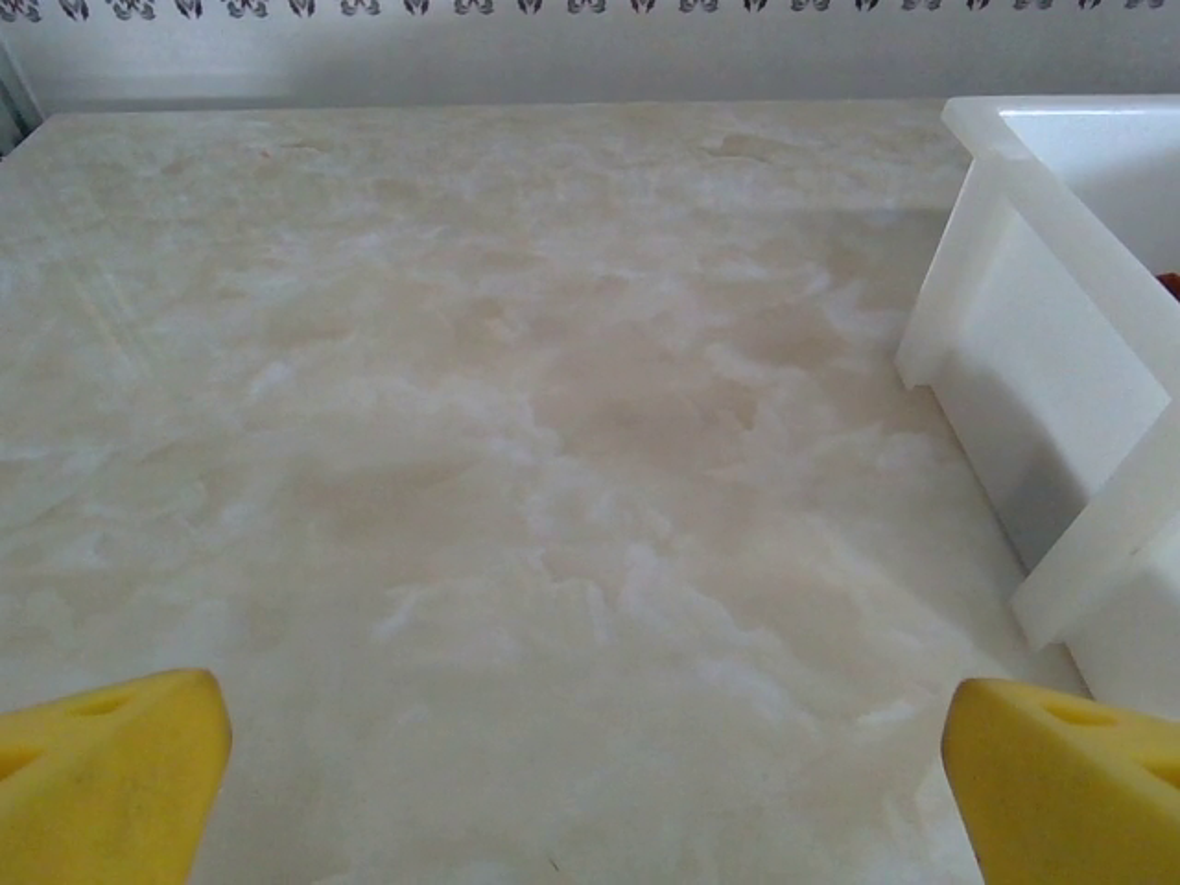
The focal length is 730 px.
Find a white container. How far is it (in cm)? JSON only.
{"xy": [1042, 336], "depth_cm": 17.4}
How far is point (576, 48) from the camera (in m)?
0.396
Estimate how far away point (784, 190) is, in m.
0.325
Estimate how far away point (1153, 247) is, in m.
0.228
